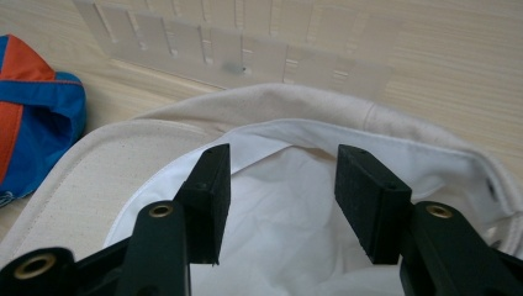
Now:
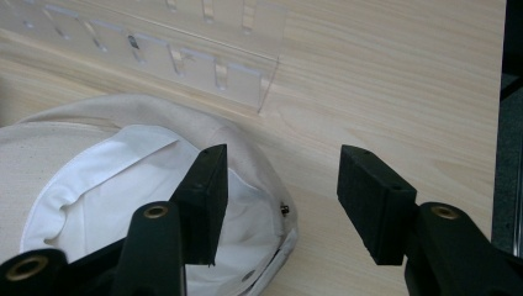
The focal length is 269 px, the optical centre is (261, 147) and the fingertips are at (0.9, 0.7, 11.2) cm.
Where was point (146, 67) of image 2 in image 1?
[250, 78]
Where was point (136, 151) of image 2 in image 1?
[239, 158]
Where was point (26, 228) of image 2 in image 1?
[108, 239]
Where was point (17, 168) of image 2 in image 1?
[113, 170]
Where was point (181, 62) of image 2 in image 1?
[296, 66]
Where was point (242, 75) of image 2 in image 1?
[363, 78]
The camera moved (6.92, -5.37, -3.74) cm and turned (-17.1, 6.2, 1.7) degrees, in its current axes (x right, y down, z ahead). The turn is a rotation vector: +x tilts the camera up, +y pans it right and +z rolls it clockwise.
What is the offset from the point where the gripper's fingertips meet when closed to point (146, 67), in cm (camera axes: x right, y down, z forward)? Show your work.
Same point in image 1: (250, 78)
Lens distortion: small
With the camera's turn undone = (250, 78) rotated by (17.1, -6.2, -1.7) degrees = (213, -18)
Shift in y = -18 - 67 = -85 px
Pixels from centre = -18 - 147 = -165 px
Depth = (focal length · move down - pixels from centre · move ahead) / shift = (269 · (-5.37) - (-165) · (-3.74)) / (-85) = (-1444.53 - 617.1) / (-85) = -2061.63 / (-85) = 24.3 cm
Right of the camera = (x - centre x) · depth / focal length = (146 - 261) · 24.3 / 269 = -10.4 cm
Down from the camera = (y - centre y) · depth / focal length = (67 - 147) · 24.3 / 269 = -7.2 cm
Offset = (right, down, depth) - fingertips = (-10.4, -7.2, 24.3) - (0.9, 0.7, 11.2) = (-11.3, -7.9, 13.1) cm
Would the fingertips close on that exact spot? no
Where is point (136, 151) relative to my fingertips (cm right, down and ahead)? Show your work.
Same point in image 1: (239, 158)
Lens distortion: small
With the camera's turn undone = (239, 158) rotated by (17.1, -6.2, -1.7) degrees = (207, 77)
Shift in y = 77 - 151 = -74 px
Pixels from centre = 77 - 147 = -70 px
Depth = (focal length · move down - pixels from centre · move ahead) / shift = (269 · (-5.37) - (-70) · (-3.74)) / (-74) = (-1444.53 - 261.8) / (-74) = -1706.33 / (-74) = 23.1 cm
Right of the camera = (x - centre x) · depth / focal length = (136 - 261) · 23.1 / 269 = -10.7 cm
Down from the camera = (y - centre y) · depth / focal length = (151 - 147) · 23.1 / 269 = 0.3 cm
Offset = (right, down, depth) - fingertips = (-10.7, 0.3, 23.1) - (0.9, 0.7, 11.2) = (-11.6, -0.4, 11.9) cm
Would the fingertips close on that exact spot? no
